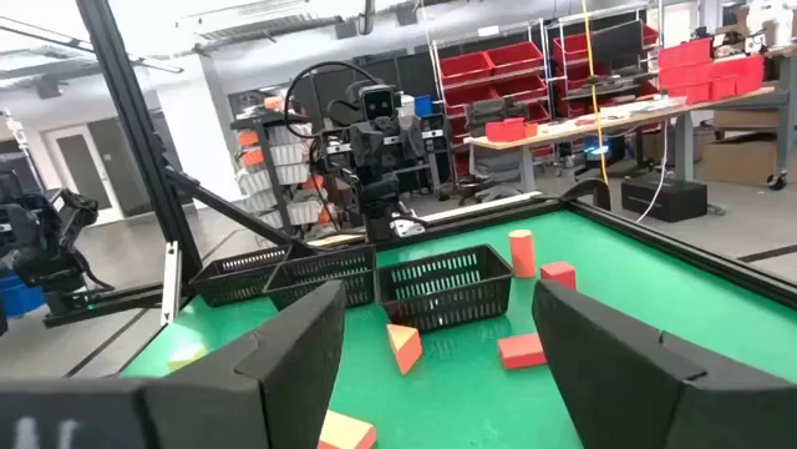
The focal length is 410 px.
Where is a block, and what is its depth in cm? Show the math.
Location: (521, 347)
Edge pixels: (518, 335), (525, 367)
Size in the image = sqrt((525 - 518)^2 + (367 - 335)^2) = 33 px
Actual size: about 2.9 cm
Distance from the camera = focal length * actual size / size in the image = 410 * 2.9 / 33 = 36.0 cm
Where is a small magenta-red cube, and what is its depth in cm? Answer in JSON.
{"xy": [557, 270], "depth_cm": 46.5}
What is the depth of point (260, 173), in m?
2.548
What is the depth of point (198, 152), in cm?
417.0
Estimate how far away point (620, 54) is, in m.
3.552
